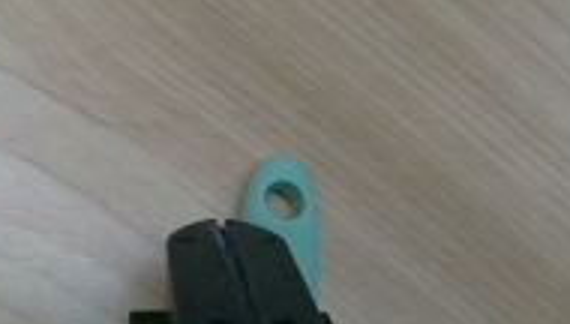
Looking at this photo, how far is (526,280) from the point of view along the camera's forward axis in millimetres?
138

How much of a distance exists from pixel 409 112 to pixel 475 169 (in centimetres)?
1.8

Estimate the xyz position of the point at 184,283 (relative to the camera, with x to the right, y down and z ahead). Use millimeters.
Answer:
(-13, 16, 82)

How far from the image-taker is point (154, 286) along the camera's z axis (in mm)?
113

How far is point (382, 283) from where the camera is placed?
127mm

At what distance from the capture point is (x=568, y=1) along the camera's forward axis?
0.540 ft

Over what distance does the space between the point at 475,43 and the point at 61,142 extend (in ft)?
0.298

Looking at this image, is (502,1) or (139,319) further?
(502,1)

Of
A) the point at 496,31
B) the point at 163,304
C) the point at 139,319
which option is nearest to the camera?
the point at 139,319

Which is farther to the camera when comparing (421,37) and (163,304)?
(421,37)

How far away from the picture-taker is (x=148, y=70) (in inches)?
4.95

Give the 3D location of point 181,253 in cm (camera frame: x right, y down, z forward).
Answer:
(-1.4, 1.3, 9.0)

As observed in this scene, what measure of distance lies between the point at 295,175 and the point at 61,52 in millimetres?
50

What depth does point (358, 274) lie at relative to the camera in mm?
126

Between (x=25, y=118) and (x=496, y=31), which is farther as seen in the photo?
(x=496, y=31)

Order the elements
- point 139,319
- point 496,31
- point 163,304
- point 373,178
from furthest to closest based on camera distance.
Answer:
point 496,31 → point 373,178 → point 163,304 → point 139,319

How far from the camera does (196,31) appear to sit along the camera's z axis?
0.432 feet

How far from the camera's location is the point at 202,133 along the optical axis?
125 mm

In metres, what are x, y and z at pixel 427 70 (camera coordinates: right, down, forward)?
(0.029, -0.019, 0.146)

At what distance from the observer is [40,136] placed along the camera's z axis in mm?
115

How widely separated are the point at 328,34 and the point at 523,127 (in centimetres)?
4.6
